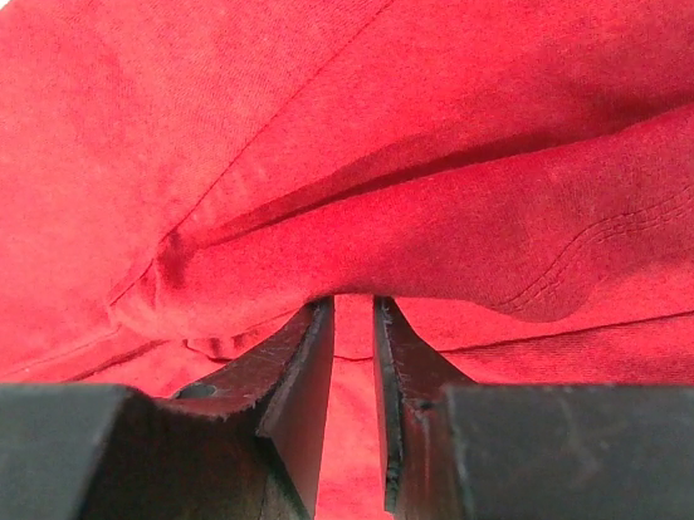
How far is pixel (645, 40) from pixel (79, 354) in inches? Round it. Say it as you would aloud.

nine inches

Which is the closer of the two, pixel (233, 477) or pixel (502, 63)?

pixel (233, 477)

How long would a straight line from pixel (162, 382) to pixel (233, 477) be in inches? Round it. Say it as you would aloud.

seven inches

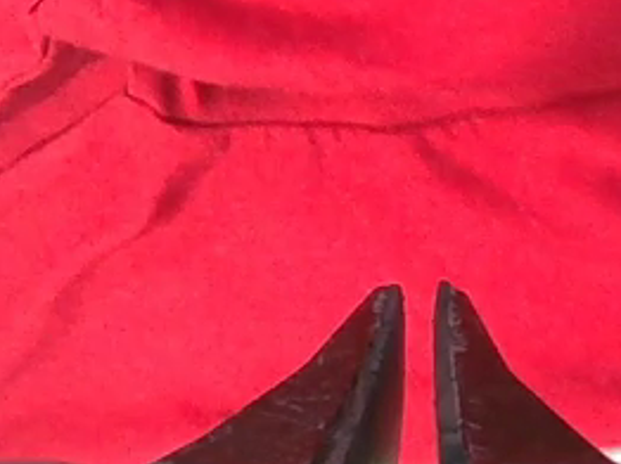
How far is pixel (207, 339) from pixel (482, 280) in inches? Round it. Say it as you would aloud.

four inches

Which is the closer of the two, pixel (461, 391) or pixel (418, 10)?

pixel (461, 391)

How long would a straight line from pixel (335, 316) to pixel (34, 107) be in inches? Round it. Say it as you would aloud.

four inches

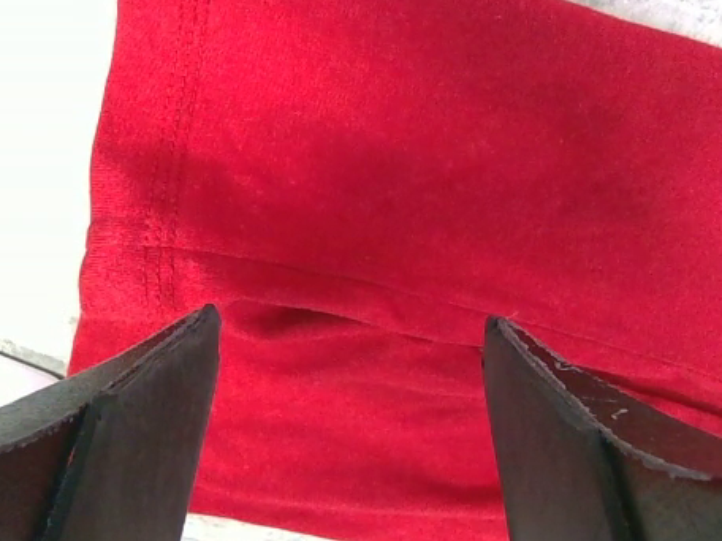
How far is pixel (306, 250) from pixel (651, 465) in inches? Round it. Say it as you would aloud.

six inches

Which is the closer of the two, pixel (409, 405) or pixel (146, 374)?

pixel (146, 374)

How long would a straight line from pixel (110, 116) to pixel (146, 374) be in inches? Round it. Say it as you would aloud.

four inches

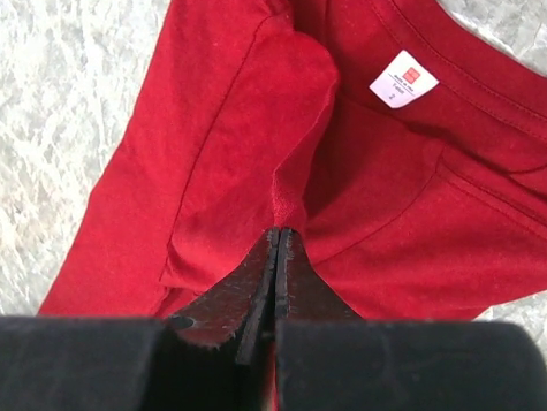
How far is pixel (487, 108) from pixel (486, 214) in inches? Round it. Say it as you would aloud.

two inches

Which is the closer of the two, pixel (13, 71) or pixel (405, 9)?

pixel (405, 9)

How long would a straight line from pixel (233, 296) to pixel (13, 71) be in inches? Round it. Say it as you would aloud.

sixteen inches

